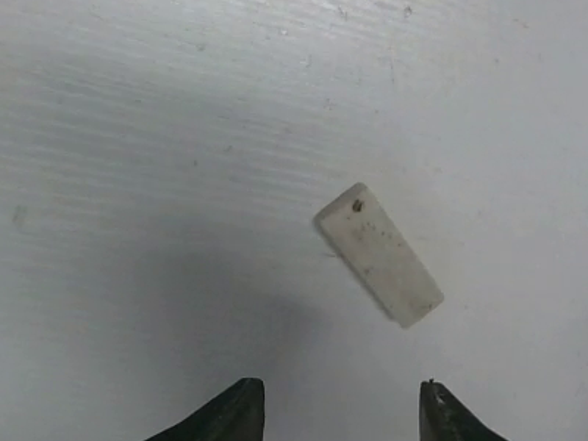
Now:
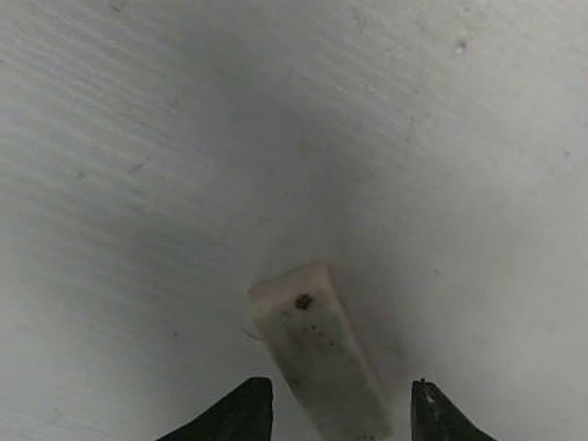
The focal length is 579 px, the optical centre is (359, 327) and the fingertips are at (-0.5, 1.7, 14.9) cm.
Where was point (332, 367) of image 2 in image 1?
[389, 253]
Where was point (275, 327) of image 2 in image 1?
[341, 230]
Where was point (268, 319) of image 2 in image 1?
[335, 225]
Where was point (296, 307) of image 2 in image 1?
[353, 211]
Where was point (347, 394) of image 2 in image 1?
[404, 273]
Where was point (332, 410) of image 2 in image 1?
[397, 289]
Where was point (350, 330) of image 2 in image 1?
[393, 221]
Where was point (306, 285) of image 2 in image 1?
[355, 195]
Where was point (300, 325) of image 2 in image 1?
[359, 225]
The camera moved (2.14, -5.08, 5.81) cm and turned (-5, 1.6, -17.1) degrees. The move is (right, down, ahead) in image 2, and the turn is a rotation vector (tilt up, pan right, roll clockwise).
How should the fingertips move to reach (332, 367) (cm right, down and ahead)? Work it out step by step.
Same point in image 1: (389, 253)
Lens distortion: small
Without the rotation = (389, 253) rotated by (5, -1.6, 17.1) degrees = (402, 212)
Shift in y = 212 - 367 = -155 px
Pixels from centre = 212 - 327 = -115 px
Depth = (focal length * move down - pixels from centre * move ahead) / shift = (579 * (-5.08) - (-115) * 5.81) / (-155) = (-2941.32 - (-668.15)) / (-155) = -2273.17 / (-155) = 14.7 cm
Right of the camera = (x - centre x) * depth / focal length = (332 - 359) * 14.7 / 579 = -0.7 cm
Down from the camera = (y - centre y) * depth / focal length = (367 - 327) * 14.7 / 579 = 1.0 cm
Offset = (right, down, depth) - fingertips = (-0.7, 1.0, 14.7) - (-0.5, 1.7, 14.9) = (-0.2, -0.7, -0.2) cm
Between the fingers? yes
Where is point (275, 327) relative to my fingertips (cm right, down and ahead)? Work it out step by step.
Same point in image 1: (341, 230)
Lens distortion: small
Without the rotation = (341, 230) rotated by (5, -1.6, 17.1) degrees = (362, 174)
Shift in y = 174 - 327 = -153 px
Pixels from centre = 174 - 327 = -153 px
Depth = (focal length * move down - pixels from centre * move ahead) / shift = (579 * (-5.08) - (-153) * 5.81) / (-153) = (-2941.32 - (-888.93)) / (-153) = -2052.39 / (-153) = 13.4 cm
Right of the camera = (x - centre x) * depth / focal length = (275 - 359) * 13.4 / 579 = -1.9 cm
Down from the camera = (y - centre y) * depth / focal length = (327 - 327) * 13.4 / 579 = 0.0 cm
Offset = (right, down, depth) - fingertips = (-1.9, 0.0, 13.4) - (-0.5, 1.7, 14.9) = (-1.4, -1.7, -1.5) cm
Between the fingers? no
